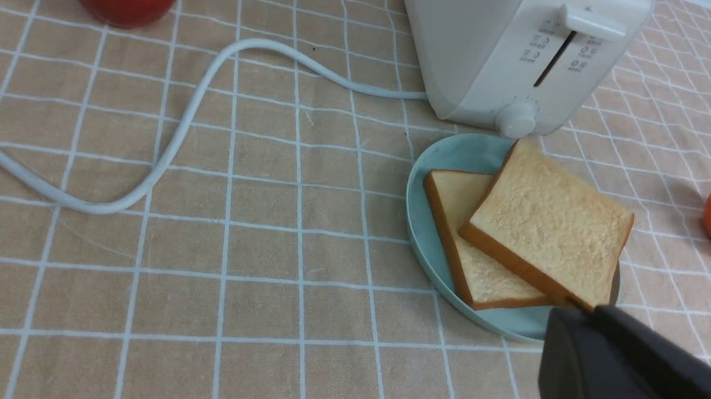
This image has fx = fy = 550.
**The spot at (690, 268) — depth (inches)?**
19.2in

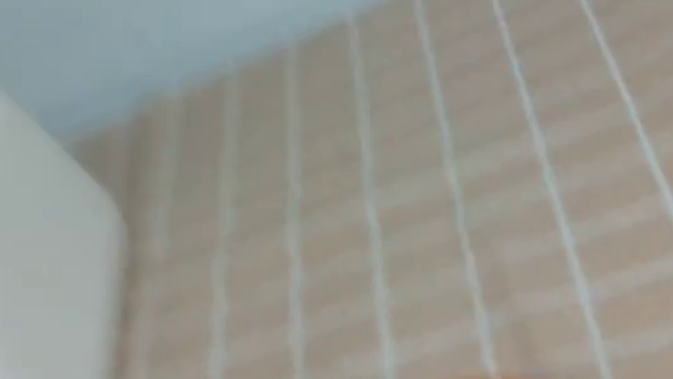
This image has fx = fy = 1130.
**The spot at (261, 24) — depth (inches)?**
31.2in

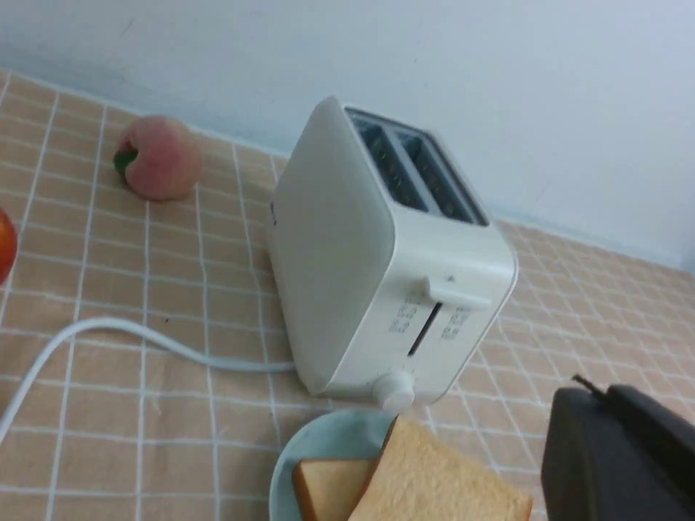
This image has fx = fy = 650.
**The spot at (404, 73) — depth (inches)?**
30.7in

